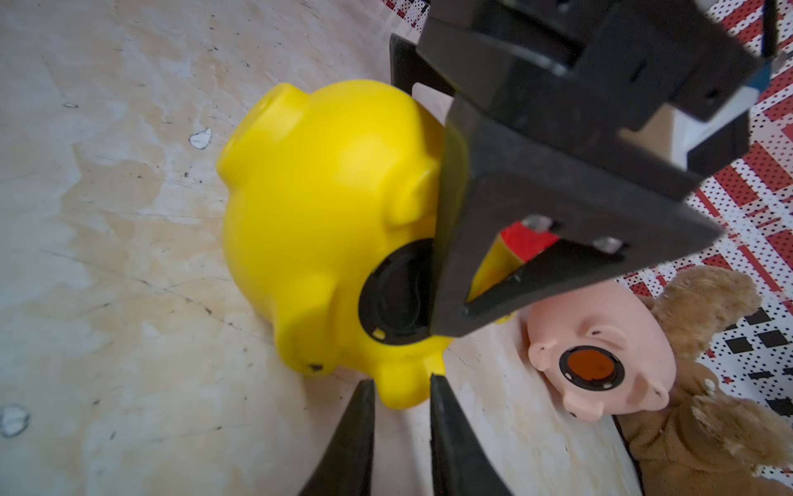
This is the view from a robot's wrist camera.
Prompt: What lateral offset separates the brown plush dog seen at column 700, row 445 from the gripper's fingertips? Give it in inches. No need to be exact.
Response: right: 10

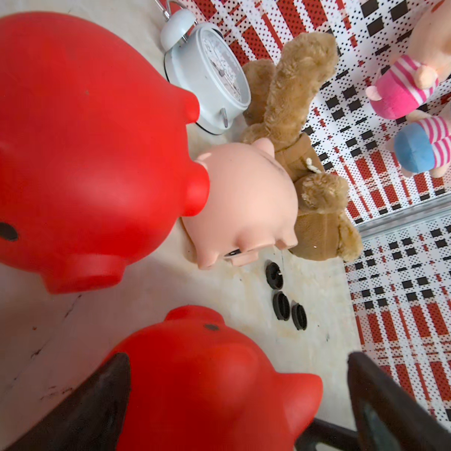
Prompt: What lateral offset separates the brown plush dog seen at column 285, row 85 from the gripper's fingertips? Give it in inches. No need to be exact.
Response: right: 2

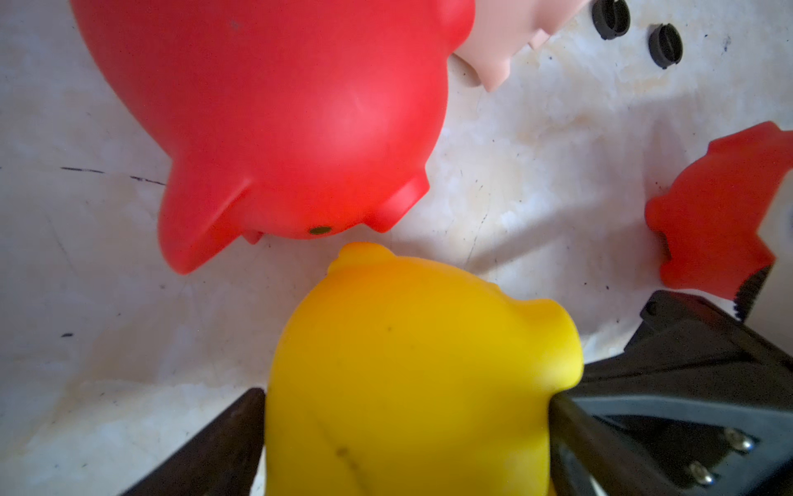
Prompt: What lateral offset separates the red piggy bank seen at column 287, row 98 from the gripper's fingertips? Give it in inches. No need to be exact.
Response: left: 1

